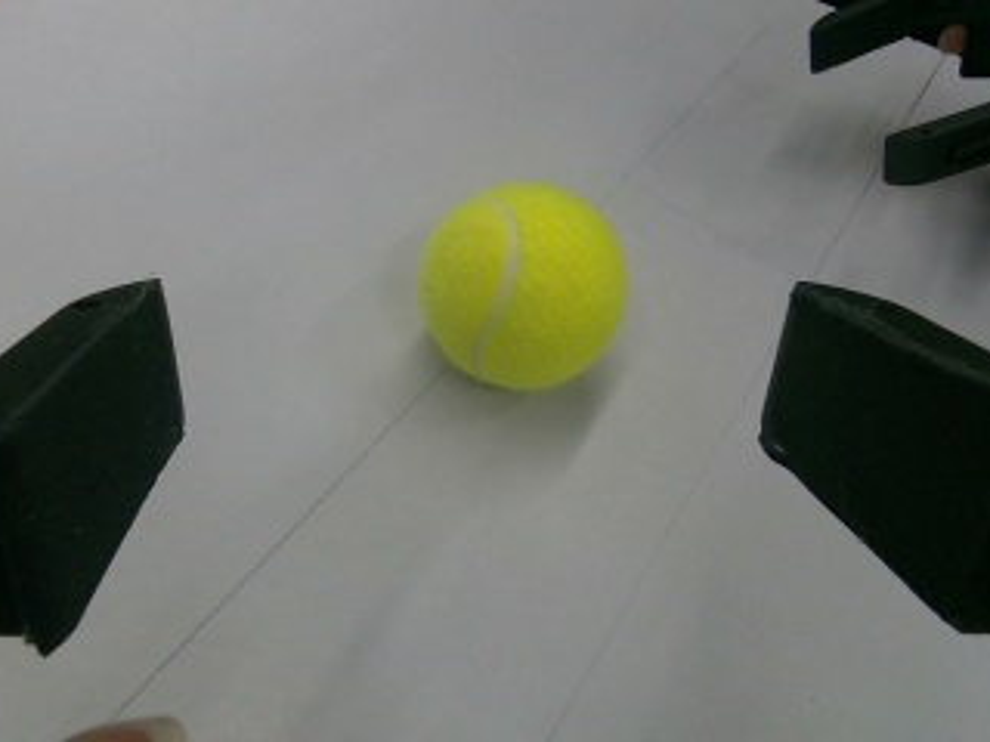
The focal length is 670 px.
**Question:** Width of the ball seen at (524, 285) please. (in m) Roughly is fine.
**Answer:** 0.06 m

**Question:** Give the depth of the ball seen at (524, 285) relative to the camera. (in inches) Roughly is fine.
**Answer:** 7 in

